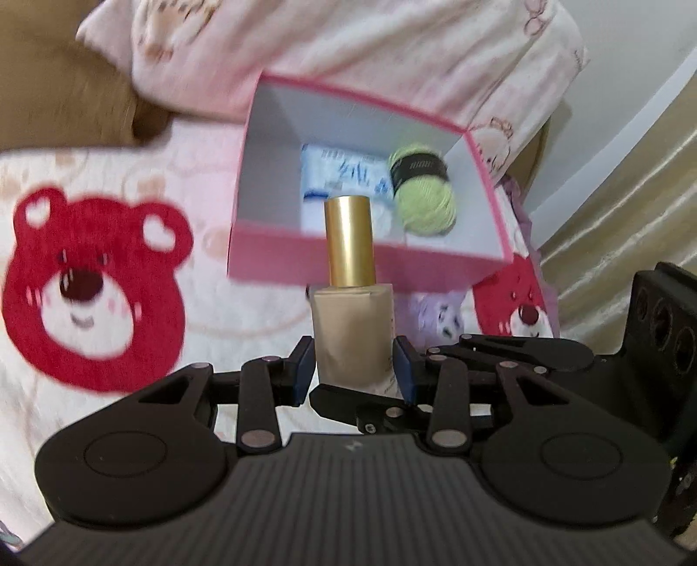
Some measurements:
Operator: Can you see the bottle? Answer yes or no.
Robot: yes
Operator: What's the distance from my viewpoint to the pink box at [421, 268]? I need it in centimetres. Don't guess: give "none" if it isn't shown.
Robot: The distance from the camera to the pink box at [421, 268] is 30.7 centimeters.
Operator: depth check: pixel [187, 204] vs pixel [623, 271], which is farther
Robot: Comparing pixel [187, 204] with pixel [623, 271], the object at greater depth is pixel [623, 271].
